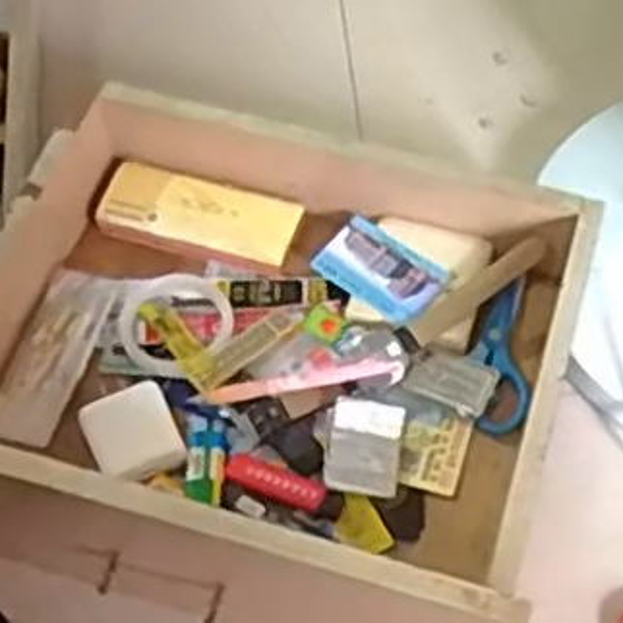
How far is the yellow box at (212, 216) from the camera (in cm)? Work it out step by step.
Opposite edges: (102, 192), (291, 241)
Actual size ≈ 14.0 cm
Apparent size = √((291 - 102)² + (241 - 192)²) = 195 px
Focal length ≈ 1140 px
Depth = focal length × actual size / apparent size = 1140 × 14.0 / 195 = 81.8 cm
